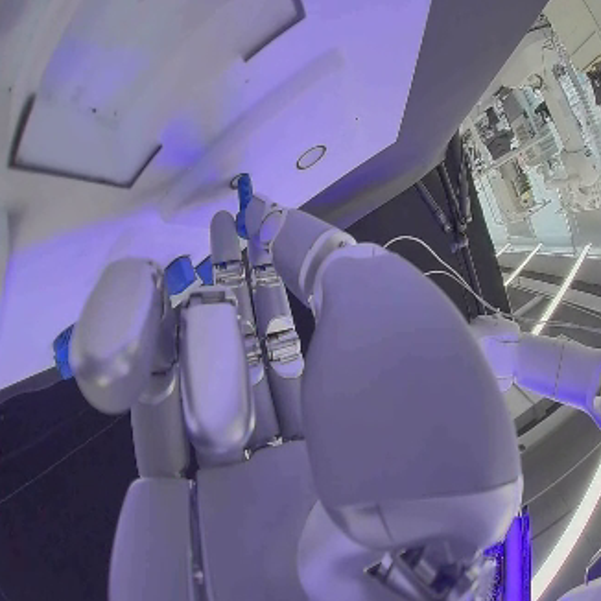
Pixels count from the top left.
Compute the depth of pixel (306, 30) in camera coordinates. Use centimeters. 6.9 cm
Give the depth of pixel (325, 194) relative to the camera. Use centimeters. 27.7 cm
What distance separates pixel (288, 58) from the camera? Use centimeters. 7.7 cm
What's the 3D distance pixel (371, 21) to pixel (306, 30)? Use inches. 1.2 in
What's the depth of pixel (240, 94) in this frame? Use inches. 3.1 in
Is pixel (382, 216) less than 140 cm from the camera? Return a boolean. true
